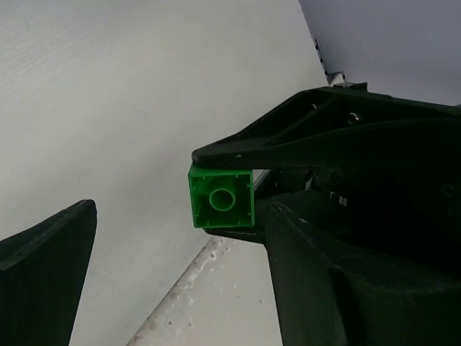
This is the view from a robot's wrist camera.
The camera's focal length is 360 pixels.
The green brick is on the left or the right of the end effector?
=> right
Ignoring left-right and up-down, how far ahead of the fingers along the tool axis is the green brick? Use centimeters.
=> approx. 2.2 centimetres
